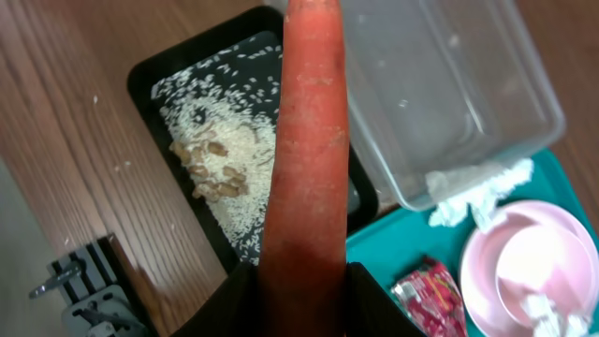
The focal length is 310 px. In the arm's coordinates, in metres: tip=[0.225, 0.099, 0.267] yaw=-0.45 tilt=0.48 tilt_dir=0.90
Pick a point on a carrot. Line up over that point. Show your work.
Carrot: pixel (302, 258)
Spot straight below the gripper: (297, 276)
Offset right in the image ~ 0.000 m
Offset up in the image ~ 0.010 m
Image right, in the arm's axes = (cos(yaw), sin(yaw)) = (cos(-0.45), sin(-0.45)) = (0.900, -0.435)
Image up, in the arm's axes = (-sin(yaw), cos(yaw)) = (0.435, 0.900)
Move = offset right * image right + offset up * image up = 0.000 * (0.900, -0.435) + 0.010 * (0.435, 0.900) = (0.004, 0.009) m
New position = tip + move = (0.225, 0.099) + (0.004, 0.009) = (0.229, 0.108) m
Distance to move = sqrt(0.004**2 + 0.009**2) = 0.010 m
Already lined up (within 0.02 m)? 0.010 < 0.02, so yes
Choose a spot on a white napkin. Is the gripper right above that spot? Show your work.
White napkin: pixel (481, 197)
Spot straight below the gripper: (297, 276)
Offset right in the image ~ 0.246 m
Offset up in the image ~ 0.006 m
Image right, in the arm's axes = (cos(yaw), sin(yaw)) = (cos(-0.45), sin(-0.45)) = (0.900, -0.435)
Image up, in the arm's axes = (-sin(yaw), cos(yaw)) = (0.435, 0.900)
Move = offset right * image right + offset up * image up = 0.246 * (0.900, -0.435) + 0.006 * (0.435, 0.900) = (0.224, -0.102) m
New position = tip + move = (0.225, 0.099) + (0.224, -0.102) = (0.449, -0.003) m
Distance to move = sqrt(0.224**2 + (-0.102)**2) = 0.246 m
Lined up (within 0.02 m)? 0.246 >= 0.02, so no
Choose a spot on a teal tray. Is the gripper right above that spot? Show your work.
Teal tray: pixel (389, 246)
Spot straight below the gripper: (297, 276)
Offset right in the image ~ 0.144 m
Offset up in the image ~ -0.057 m (as if seen from straight overhead; perspective puts the point's pixel above the landing spot)
Image right, in the arm's axes = (cos(yaw), sin(yaw)) = (cos(-0.45), sin(-0.45)) = (0.900, -0.435)
Image up, in the arm's axes = (-sin(yaw), cos(yaw)) = (0.435, 0.900)
Move = offset right * image right + offset up * image up = 0.144 * (0.900, -0.435) + (-0.057) * (0.435, 0.900) = (0.105, -0.114) m
New position = tip + move = (0.225, 0.099) + (0.105, -0.114) = (0.330, -0.015) m
Distance to move = sqrt(0.105**2 + (-0.114)**2) = 0.155 m
Lined up (within 0.02 m)? 0.155 >= 0.02, so no
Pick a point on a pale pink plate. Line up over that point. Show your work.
Pale pink plate: pixel (527, 213)
Spot straight below the gripper: (297, 276)
Offset right in the image ~ 0.314 m
Offset up in the image ~ -0.015 m (as if seen from straight overhead; perspective puts the point's pixel above the landing spot)
Image right, in the arm's axes = (cos(yaw), sin(yaw)) = (cos(-0.45), sin(-0.45)) = (0.900, -0.435)
Image up, in the arm's axes = (-sin(yaw), cos(yaw)) = (0.435, 0.900)
Move = offset right * image right + offset up * image up = 0.314 * (0.900, -0.435) + (-0.015) * (0.435, 0.900) = (0.276, -0.150) m
New position = tip + move = (0.225, 0.099) + (0.276, -0.150) = (0.501, -0.051) m
Distance to move = sqrt(0.276**2 + (-0.150)**2) = 0.314 m
Already lined up (within 0.02 m)? 0.314 >= 0.02, so no
